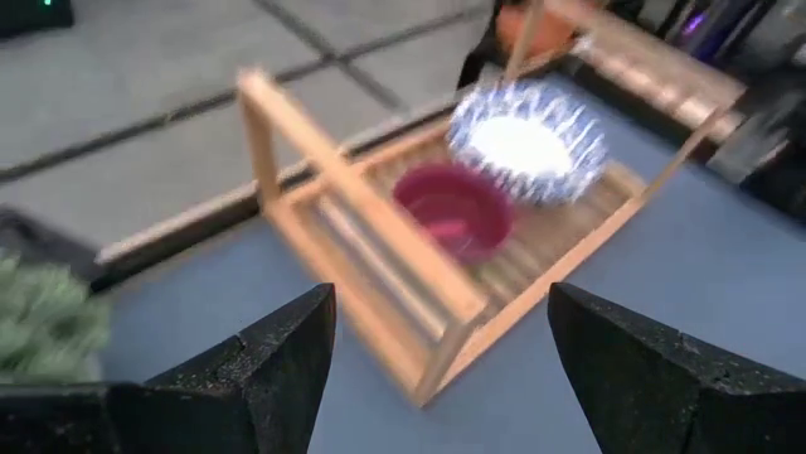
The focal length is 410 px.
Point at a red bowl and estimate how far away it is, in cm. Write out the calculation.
Location: (451, 199)
Endpoints: (419, 166), (499, 247)
Span in pixels = √((499 − 419)² + (247 − 166)²) = 114 px
Actual span ≈ 11.8 cm
Depth = focal length × actual span / span in pixels = 410 × 11.8 / 114 = 42.4 cm
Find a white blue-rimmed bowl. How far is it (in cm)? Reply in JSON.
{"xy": [549, 184], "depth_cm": 44.7}
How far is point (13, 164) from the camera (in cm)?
159.3
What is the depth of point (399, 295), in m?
0.41
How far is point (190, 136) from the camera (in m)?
1.85
